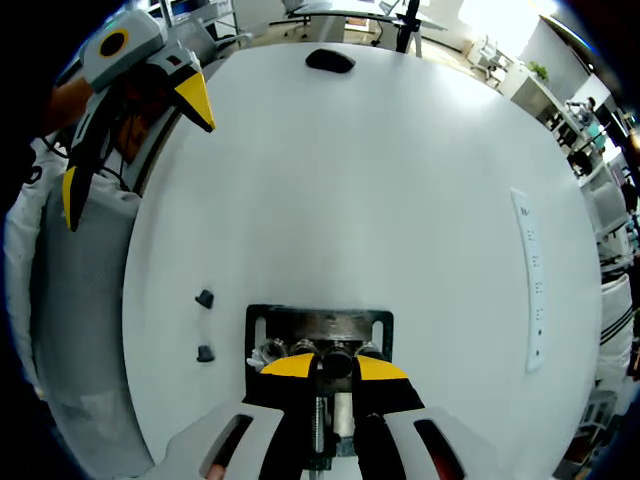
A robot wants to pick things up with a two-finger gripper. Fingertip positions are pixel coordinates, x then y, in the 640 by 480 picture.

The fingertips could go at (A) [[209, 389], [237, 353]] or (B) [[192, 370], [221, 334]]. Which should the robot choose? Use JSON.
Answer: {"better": "B", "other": "misses"}

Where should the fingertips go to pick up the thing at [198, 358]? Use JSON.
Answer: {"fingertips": [[191, 364], [224, 344]]}

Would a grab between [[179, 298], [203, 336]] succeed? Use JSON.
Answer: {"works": false, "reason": "misses"}

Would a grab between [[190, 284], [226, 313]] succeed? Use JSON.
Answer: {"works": true}

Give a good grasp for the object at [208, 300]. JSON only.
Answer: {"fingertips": [[188, 291], [226, 306]]}

